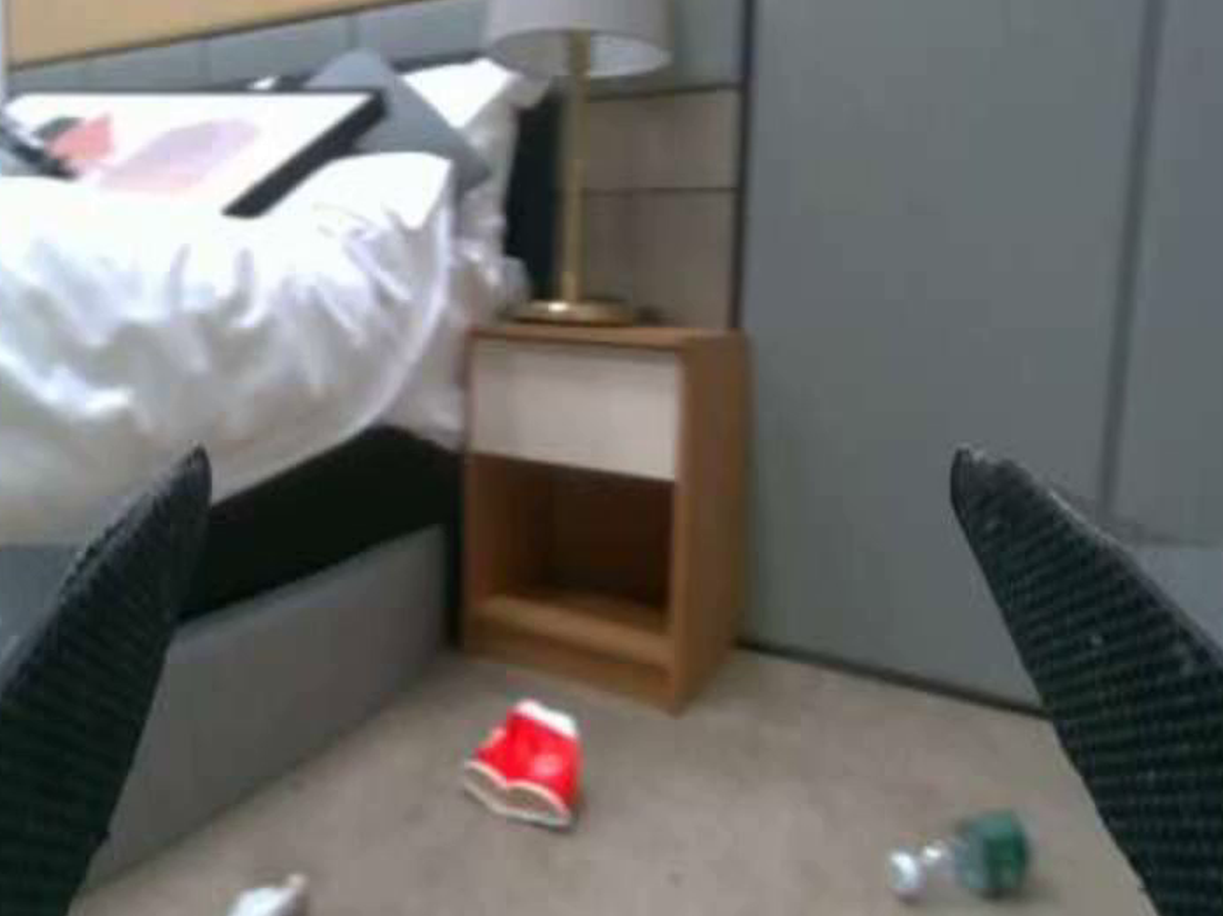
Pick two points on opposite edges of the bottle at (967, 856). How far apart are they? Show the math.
Real span ~ 14.5 cm
Opposite edges: (888, 860), (1028, 854)
Apparent span = sqrt((1028 - 888)**2 + (860 - 854)**2) = 140 px
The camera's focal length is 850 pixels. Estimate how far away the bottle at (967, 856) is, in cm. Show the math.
Depth = focal length * real span / apparent span = 850 * 14.5 / 140 = 88.0 cm
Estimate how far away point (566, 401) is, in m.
1.325
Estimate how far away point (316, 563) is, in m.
1.188
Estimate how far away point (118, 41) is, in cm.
226.5
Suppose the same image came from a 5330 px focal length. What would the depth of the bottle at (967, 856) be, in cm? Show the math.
Depth = focal length * real span / apparent span = 5330 * 14.5 / 140 = 552.0 cm
